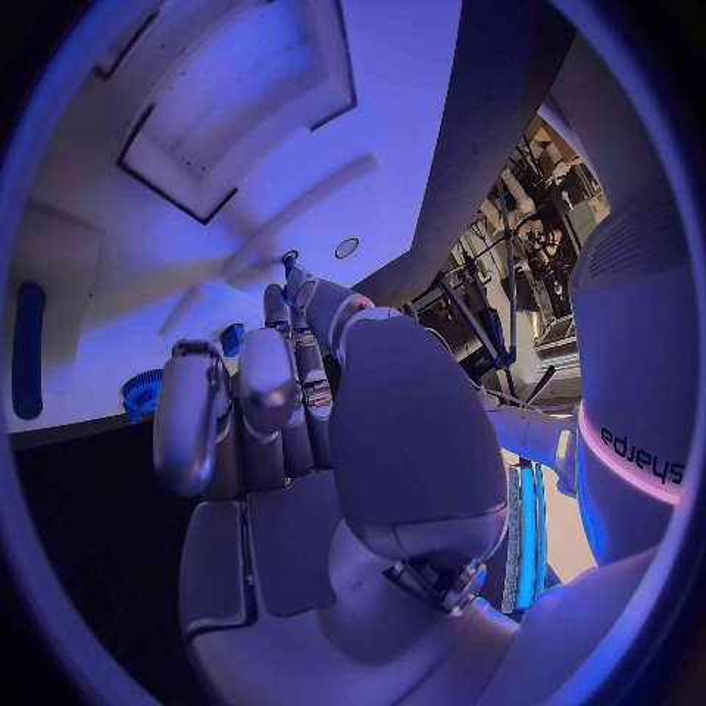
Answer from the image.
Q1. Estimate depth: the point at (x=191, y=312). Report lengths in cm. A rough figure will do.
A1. 12 cm

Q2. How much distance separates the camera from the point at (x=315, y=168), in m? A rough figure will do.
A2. 0.08 m

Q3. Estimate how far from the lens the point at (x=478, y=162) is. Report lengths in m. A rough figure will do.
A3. 0.14 m

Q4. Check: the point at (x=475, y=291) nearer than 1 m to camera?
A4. yes

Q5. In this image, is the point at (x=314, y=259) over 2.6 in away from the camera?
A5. yes

